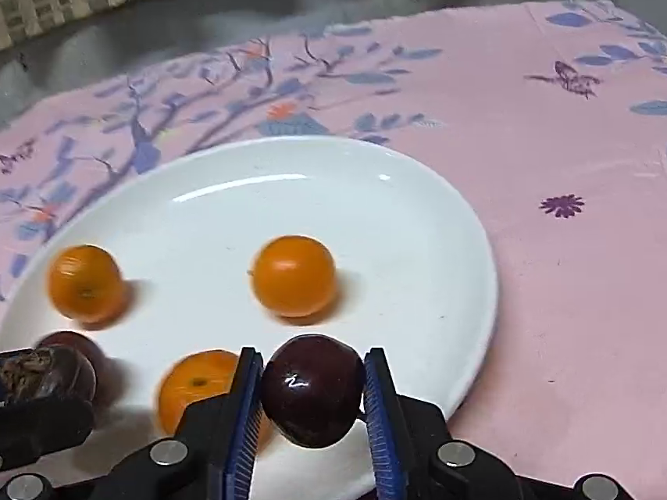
[request] is the big round orange seen at (x=295, y=271) thinner than 48 mm across
(Y/N)
[reply] Y
[request] Is the big round orange seen at (x=295, y=271) nearer to the camera than the white oval plate, or the other way round?
[reply] Pretty sure it's the big round orange.
